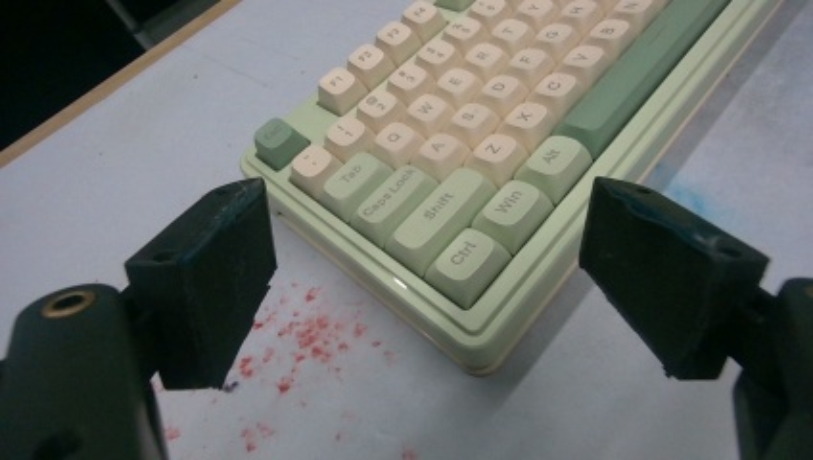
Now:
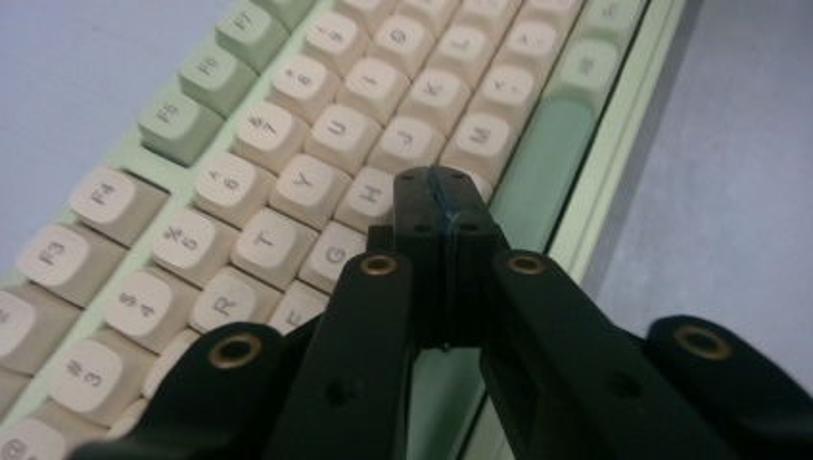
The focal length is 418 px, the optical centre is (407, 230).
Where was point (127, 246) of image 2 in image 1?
[426, 39]
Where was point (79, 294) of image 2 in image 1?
[401, 54]
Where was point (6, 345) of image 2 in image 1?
[369, 65]
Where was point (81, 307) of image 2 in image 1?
[399, 63]
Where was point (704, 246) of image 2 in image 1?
out of view
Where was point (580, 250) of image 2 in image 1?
[723, 38]
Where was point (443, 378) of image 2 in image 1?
[618, 80]
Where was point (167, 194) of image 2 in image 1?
[447, 23]
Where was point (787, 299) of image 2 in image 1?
out of view
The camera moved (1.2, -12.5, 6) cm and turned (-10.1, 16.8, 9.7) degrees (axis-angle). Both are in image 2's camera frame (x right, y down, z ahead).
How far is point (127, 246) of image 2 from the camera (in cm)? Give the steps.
Same point in image 1: (426, 39)
Lens distortion: small
Corrected for the turn = (426, 39) rotated by (10.1, -16.8, -9.7) degrees = (251, -60)
Shift in y = -60 − 246 = -306 px
Pixels from centre = -60 − 230 = -290 px
Depth = (focal length × move down − pixels from centre × move ahead) / shift = (418 × (-12.5) − (-290) × 6) / (-306) = (-5225 − (-1740)) / (-306) = -3485 / (-306) = 11.4 cm
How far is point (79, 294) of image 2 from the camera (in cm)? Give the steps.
Same point in image 1: (401, 54)
Lens distortion: small
Corrected for the turn = (401, 54) rotated by (10.1, -16.8, -9.7) degrees = (225, -40)
Shift in y = -40 − 294 = -334 px
Pixels from centre = -40 − 230 = -270 px
Depth = (focal length × move down − pixels from centre × move ahead) / shift = (418 × (-12.5) − (-270) × 6) / (-334) = (-5225 − (-1620)) / (-334) = -3605 / (-334) = 10.8 cm
